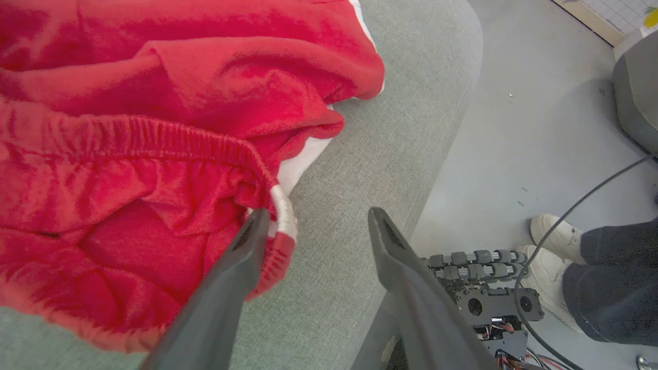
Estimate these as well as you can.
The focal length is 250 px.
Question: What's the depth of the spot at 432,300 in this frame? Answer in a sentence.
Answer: Its depth is about 6.3cm.

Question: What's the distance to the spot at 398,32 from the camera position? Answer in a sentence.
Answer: I'd estimate 24.1cm.

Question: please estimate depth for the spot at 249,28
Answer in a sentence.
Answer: Its depth is about 14.1cm.

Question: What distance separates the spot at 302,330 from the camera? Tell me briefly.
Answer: Roughly 13.2cm from the viewpoint.

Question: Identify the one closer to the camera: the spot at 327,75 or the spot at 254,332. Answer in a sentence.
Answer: The spot at 254,332 is the nearer one.

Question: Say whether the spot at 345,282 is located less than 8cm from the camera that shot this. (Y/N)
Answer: N

